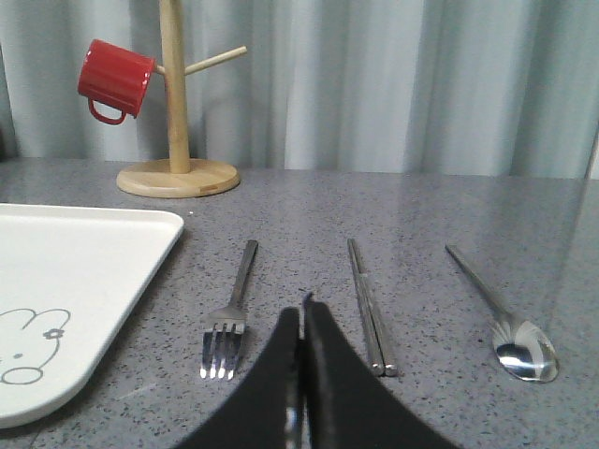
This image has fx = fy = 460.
1. Tell me the sideways distance I'd have to cover to line up with the tray at 84,253. [cm]
left by 18.1 cm
2. What's the along-axis gap between the gripper tips and the fork at 234,309, in cm?
17.1 cm
3. I need to line up with the fork at 234,309. How far sideways, in cm?
left by 4.6 cm
4. how far in front of the tool tip is the tray at 84,253, along the approach
[cm]
25.1 cm
